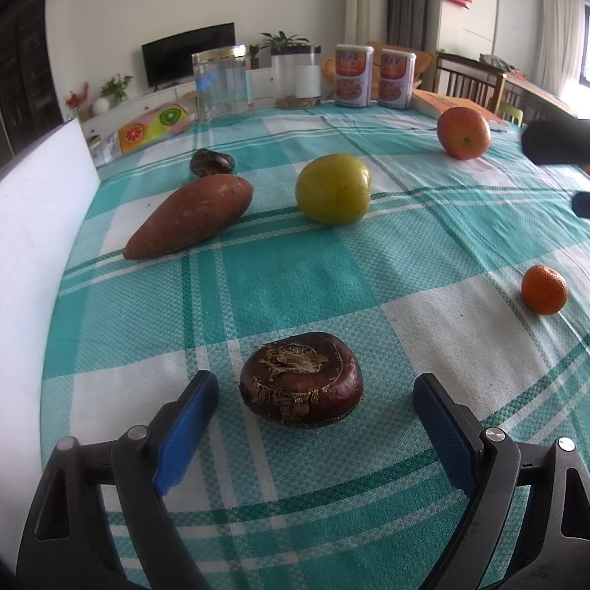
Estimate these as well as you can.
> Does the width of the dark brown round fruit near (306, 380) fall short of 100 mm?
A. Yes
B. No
A.
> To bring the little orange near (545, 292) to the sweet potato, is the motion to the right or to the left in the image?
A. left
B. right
A.
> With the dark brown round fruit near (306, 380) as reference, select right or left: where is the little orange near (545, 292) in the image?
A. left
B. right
B.
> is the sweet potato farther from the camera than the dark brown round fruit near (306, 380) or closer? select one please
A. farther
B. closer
A.
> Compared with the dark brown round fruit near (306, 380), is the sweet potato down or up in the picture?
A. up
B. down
A.
